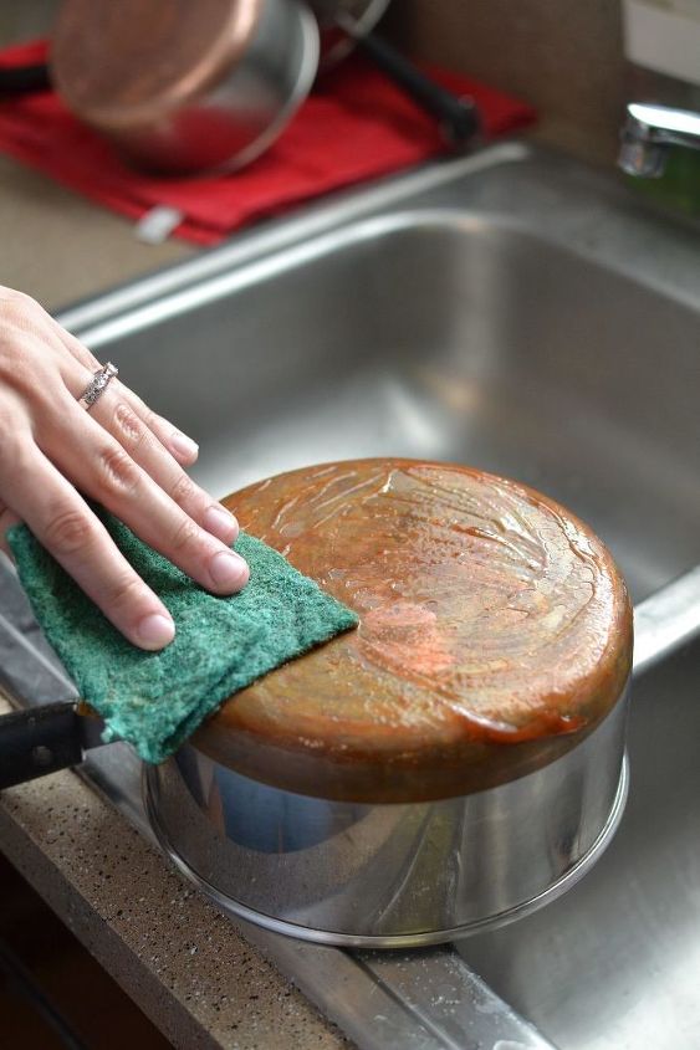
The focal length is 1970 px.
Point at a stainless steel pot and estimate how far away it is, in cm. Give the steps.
Pixel: (413, 716)
Edges: (290, 932), (540, 496)
Span in pixels = √((540 - 290)² + (932 - 496)²) = 503 px
True span ≈ 18.6 cm
Depth = focal length · true span / span in pixels = 1970 · 18.6 / 503 = 72.8 cm
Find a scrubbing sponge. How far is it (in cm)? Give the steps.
Pixel: (197, 643)
Edges: (47, 638), (356, 623)
Span in pixels = √((356 - 47)² + (638 - 623)²) = 309 px
True span ≈ 11.4 cm
Depth = focal length · true span / span in pixels = 1970 · 11.4 / 309 = 72.7 cm
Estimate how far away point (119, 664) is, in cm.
73.0
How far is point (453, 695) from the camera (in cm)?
70.5
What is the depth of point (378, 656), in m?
0.724
